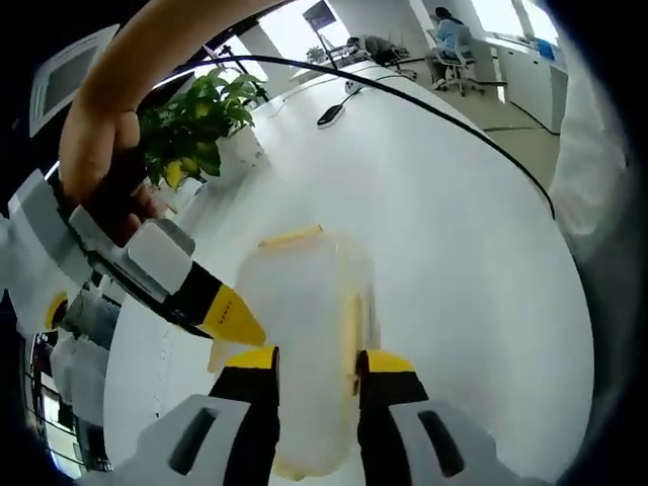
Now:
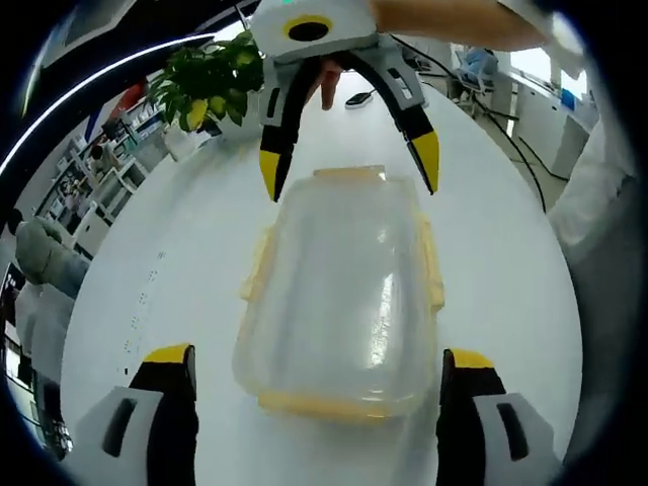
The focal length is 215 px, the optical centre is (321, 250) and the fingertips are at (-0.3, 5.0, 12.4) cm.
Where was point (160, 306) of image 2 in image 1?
[177, 361]
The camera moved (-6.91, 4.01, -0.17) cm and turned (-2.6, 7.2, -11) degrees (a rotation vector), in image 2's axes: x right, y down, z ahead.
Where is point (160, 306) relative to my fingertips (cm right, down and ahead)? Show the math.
Same point in image 1: (177, 361)
Lens distortion: too large to triangulate
Depth ≈ 23.4 cm
Right of the camera ≈ -22.9 cm
Down from the camera ≈ 8.0 cm
From the fingertips = (right, down, depth) − fingertips = (-22.9, 8.0, 23.4) − (-0.3, 5.0, 12.4) = (-22.6, 3.0, 11.0) cm
Would the fingertips close on that exact spot? no
